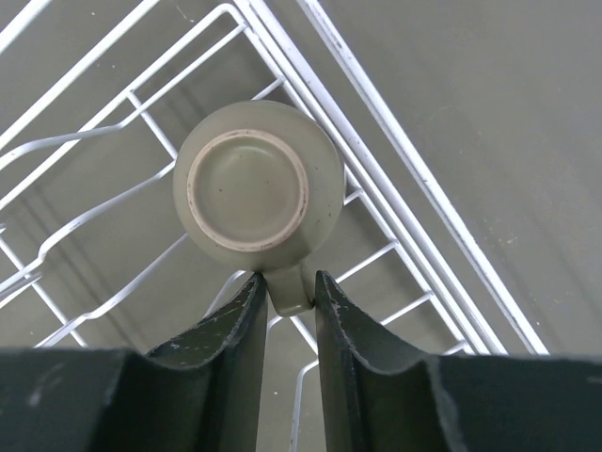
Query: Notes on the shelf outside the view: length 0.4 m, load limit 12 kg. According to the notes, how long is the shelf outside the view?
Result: 0.4 m
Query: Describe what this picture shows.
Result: A dark two-fingered gripper is at the handle of an upside-down beige-olive mug on a white wire rack, above a plain grey surface.
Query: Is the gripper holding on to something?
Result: Yes, it is.
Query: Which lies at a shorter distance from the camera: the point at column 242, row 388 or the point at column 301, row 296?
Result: The point at column 242, row 388
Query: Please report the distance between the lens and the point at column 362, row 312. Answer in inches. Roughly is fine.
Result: 4 in
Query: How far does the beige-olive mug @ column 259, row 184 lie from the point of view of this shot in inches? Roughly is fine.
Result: 5 in
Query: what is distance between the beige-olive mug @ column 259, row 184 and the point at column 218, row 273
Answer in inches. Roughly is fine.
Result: 4 in
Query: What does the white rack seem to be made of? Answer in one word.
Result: Metal
